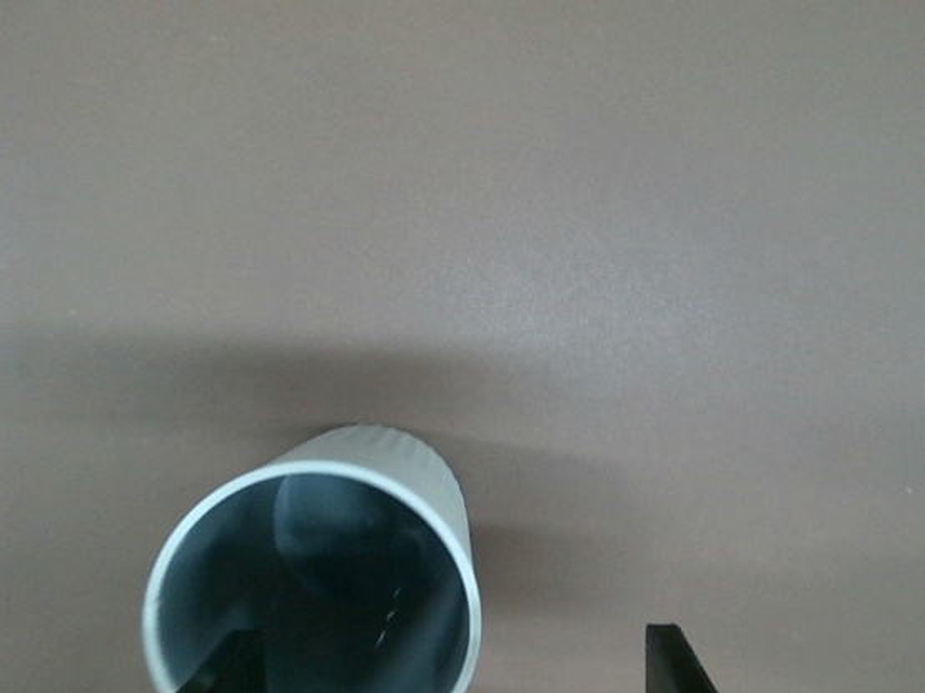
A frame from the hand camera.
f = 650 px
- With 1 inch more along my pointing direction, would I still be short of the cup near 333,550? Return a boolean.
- True
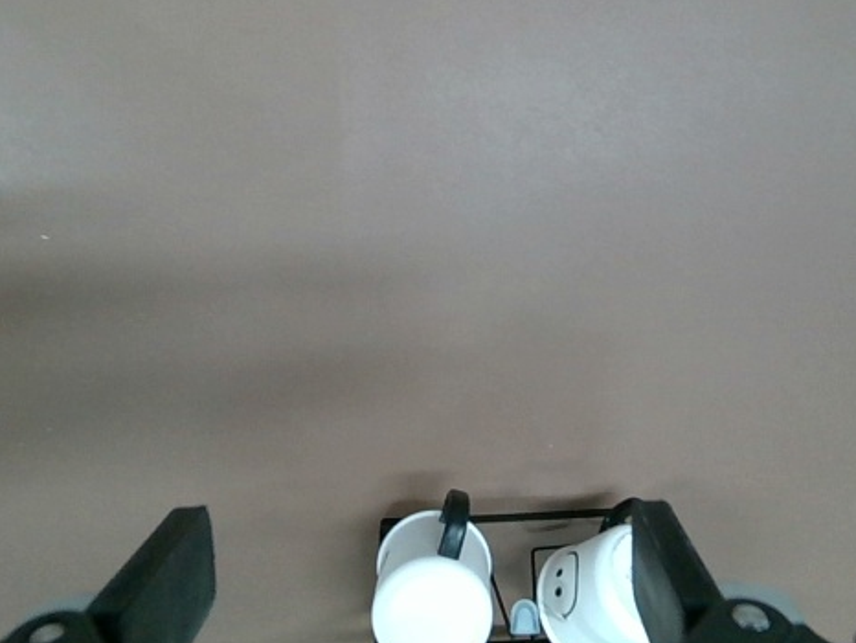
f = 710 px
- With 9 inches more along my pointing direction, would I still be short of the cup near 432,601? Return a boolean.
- True
